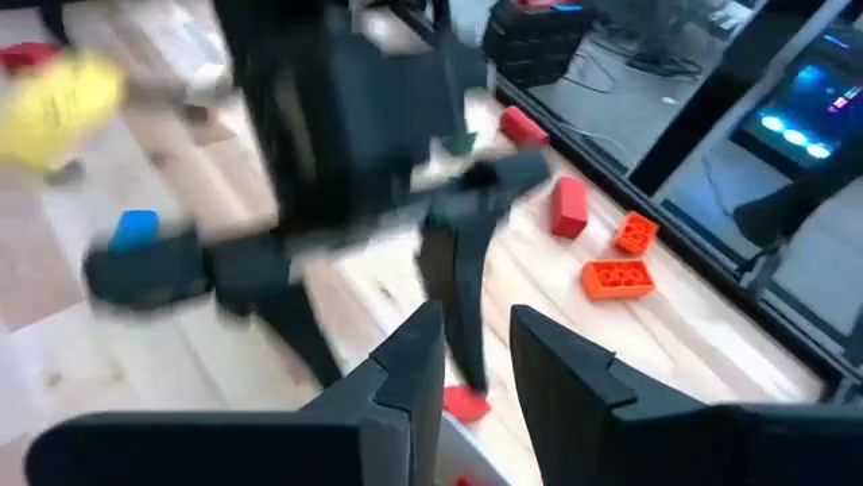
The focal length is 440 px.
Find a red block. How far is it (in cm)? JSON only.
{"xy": [571, 191], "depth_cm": 46.6}
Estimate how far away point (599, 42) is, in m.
2.67
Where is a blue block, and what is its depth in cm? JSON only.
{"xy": [136, 223], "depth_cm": 34.8}
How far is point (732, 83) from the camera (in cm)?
126.7
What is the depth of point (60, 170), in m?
0.38
